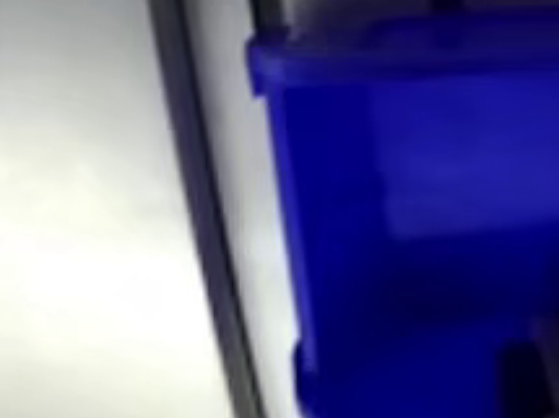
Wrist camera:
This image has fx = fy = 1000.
(1) what depth is the point at column 136, row 125 at
(in cm) No need to be exact. Number only.
Solution: 28
(2) At what distance from the camera does the point at column 261, row 253 appear in cm? No need to be exact. Number only.
Solution: 30
(3) Give the depth of the point at column 373, row 55 relative to the camera. (in cm) No need to be exact. Number only.
Solution: 21
